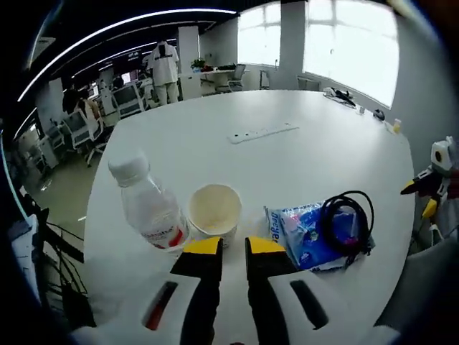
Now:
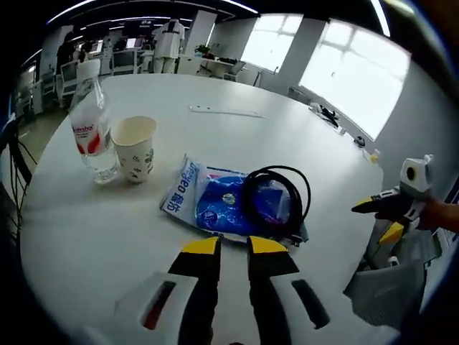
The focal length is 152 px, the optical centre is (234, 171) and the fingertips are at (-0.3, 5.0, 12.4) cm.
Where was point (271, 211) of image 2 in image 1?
[346, 233]
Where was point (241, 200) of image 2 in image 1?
[322, 233]
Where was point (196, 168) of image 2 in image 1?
[277, 216]
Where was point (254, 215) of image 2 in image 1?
[334, 241]
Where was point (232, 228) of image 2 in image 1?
[322, 259]
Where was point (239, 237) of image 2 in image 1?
[329, 264]
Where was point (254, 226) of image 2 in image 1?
[336, 251]
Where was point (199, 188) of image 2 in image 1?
[291, 237]
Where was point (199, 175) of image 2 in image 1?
[285, 224]
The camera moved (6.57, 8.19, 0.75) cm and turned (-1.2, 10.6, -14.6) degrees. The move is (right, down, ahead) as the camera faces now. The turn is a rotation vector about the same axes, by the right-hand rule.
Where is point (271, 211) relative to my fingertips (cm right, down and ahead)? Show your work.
Same point in image 1: (346, 233)
Lens distortion: too large to triangulate
Estimated depth ≈ 21.4 cm
Right of the camera ≈ 5.5 cm
Down from the camera ≈ 6.0 cm
Offset = (right, down, depth) - fingertips = (5.5, 6.0, 21.4) - (-0.3, 5.0, 12.4) = (5.8, 1.0, 9.0) cm
Would closing now pinch that exact spot? no
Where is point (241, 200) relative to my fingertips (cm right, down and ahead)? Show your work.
Same point in image 1: (322, 233)
Lens distortion: too large to triangulate
Estimated depth ≈ 21.4 cm
Right of the camera = (x - centre x) × depth / focal length = (241 - 234) × 21.4 / 152 = 1.0 cm
Down from the camera = (y - centre y) × depth / focal length = (200 - 171) × 21.4 / 152 = 4.1 cm
Offset = (right, down, depth) - fingertips = (1.0, 4.1, 21.4) - (-0.3, 5.0, 12.4) = (1.3, -0.9, 9.0) cm
Would closing now pinch that exact spot? no
